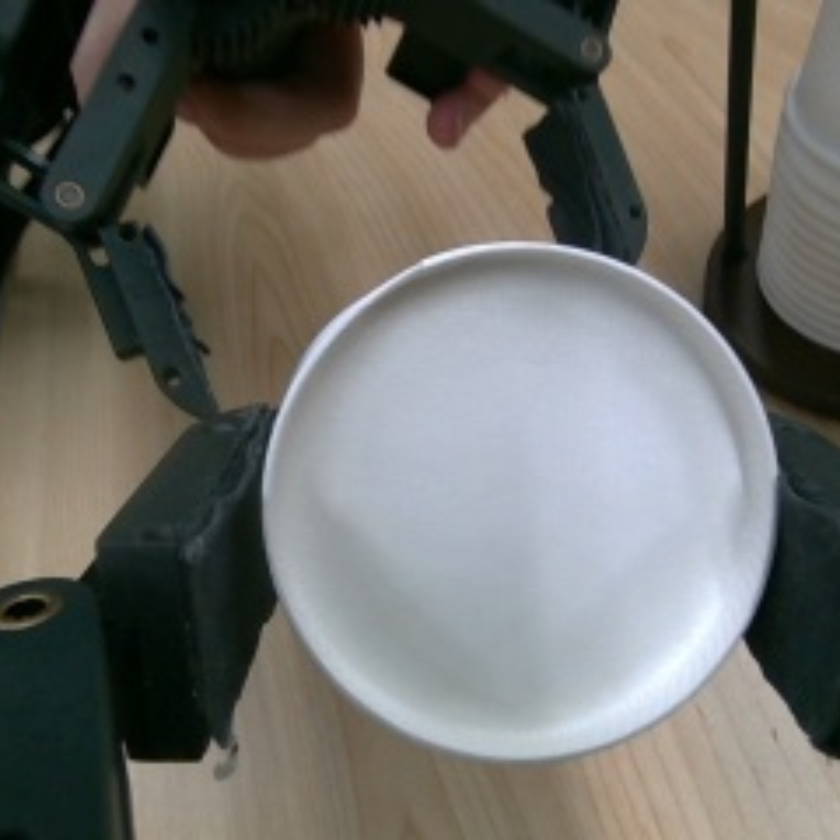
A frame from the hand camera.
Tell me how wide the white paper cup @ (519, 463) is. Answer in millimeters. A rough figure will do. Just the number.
54

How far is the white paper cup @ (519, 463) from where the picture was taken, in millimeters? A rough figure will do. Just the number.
83

